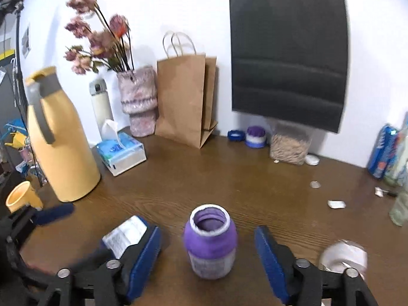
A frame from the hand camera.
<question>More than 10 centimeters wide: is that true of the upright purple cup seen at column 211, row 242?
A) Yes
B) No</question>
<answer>B</answer>
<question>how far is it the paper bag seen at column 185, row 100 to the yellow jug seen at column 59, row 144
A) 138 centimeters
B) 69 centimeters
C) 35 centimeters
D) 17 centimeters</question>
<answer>C</answer>
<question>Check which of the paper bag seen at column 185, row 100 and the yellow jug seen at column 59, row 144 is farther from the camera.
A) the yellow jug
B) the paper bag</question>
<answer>B</answer>
